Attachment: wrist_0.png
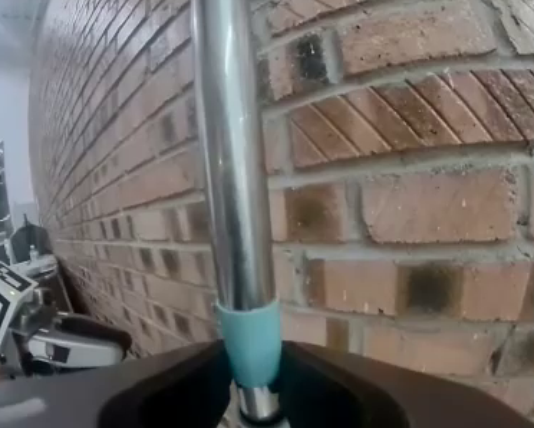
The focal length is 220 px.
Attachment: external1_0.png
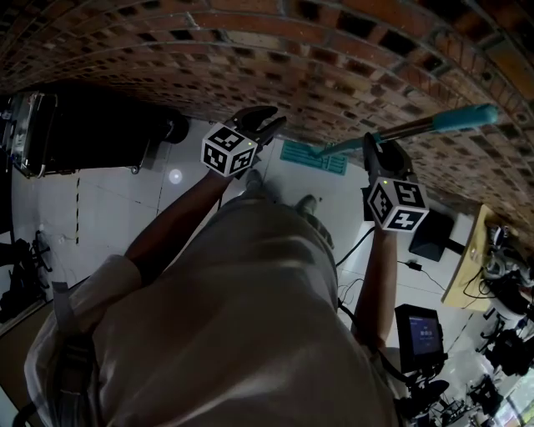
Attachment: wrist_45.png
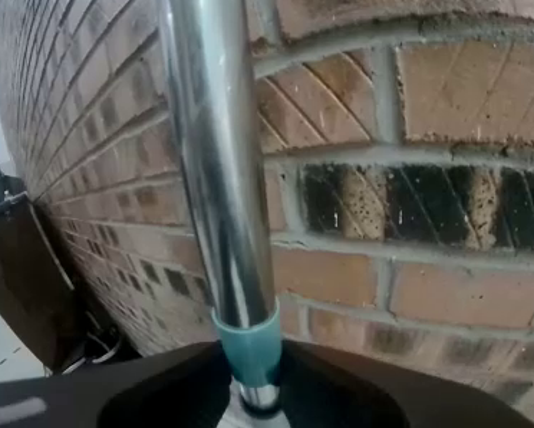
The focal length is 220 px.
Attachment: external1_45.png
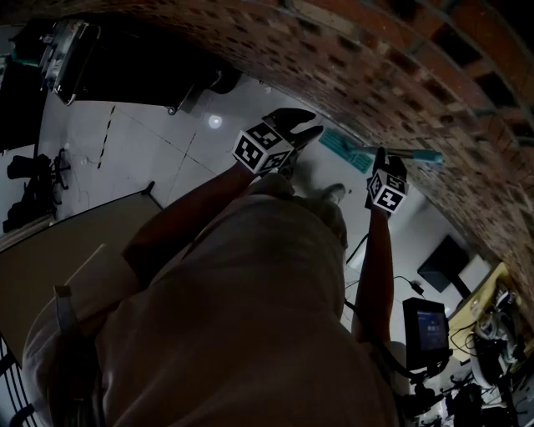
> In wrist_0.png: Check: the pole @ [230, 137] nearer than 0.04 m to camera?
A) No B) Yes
A
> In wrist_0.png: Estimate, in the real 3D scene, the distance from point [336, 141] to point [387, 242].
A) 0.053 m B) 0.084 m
B
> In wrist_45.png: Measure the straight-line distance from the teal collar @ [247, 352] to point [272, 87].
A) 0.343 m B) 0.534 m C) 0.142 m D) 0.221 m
C
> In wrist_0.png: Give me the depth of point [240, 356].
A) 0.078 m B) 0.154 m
A
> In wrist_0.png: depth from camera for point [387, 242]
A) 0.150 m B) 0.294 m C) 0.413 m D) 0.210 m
A
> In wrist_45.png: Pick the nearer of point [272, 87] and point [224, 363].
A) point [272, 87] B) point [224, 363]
B
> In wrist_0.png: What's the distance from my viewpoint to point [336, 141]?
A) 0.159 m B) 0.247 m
A
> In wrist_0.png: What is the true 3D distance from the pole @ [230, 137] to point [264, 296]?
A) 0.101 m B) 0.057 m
B
